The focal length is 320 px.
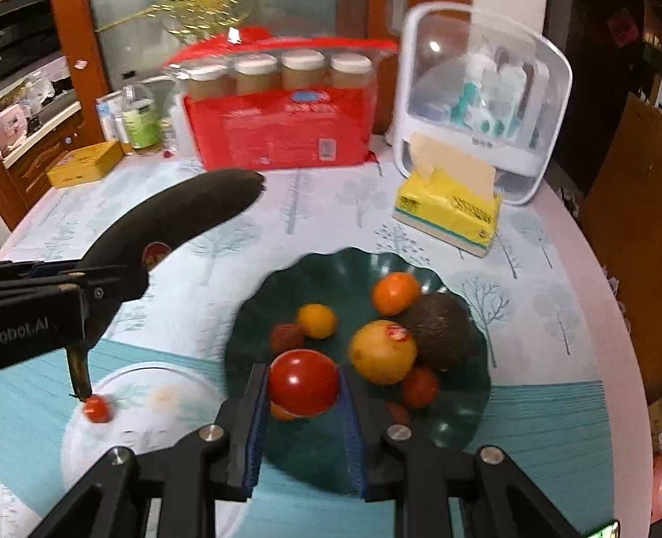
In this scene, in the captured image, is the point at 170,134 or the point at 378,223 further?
the point at 170,134

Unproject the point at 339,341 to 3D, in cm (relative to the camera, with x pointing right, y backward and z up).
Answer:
(0.9, -28.6, -6.7)

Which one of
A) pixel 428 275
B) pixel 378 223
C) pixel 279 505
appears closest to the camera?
pixel 279 505

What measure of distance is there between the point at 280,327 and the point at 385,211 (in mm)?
240

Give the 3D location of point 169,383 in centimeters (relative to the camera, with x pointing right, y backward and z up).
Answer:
(-15.2, -25.2, -10.7)

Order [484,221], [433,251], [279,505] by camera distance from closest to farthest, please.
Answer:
[279,505], [484,221], [433,251]

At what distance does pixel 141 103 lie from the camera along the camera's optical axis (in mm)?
480

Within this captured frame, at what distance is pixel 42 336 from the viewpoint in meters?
0.056

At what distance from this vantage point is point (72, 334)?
0.215 ft

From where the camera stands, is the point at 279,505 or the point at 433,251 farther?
the point at 433,251

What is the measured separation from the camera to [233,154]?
45.3cm

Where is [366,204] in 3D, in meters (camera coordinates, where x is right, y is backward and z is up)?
(0.051, -0.434, 0.091)

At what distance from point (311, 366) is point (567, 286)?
16.53 inches

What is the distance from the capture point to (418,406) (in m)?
0.231

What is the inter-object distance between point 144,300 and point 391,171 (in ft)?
1.374

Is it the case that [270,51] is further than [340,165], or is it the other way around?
[340,165]

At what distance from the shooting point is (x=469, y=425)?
0.214 metres

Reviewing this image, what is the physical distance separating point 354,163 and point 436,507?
1.652ft

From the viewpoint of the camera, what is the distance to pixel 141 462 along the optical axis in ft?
0.195

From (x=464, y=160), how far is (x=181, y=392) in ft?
1.426

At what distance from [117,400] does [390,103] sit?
0.639 metres

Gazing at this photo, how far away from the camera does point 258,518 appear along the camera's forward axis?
181 millimetres

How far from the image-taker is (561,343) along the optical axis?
0.291m
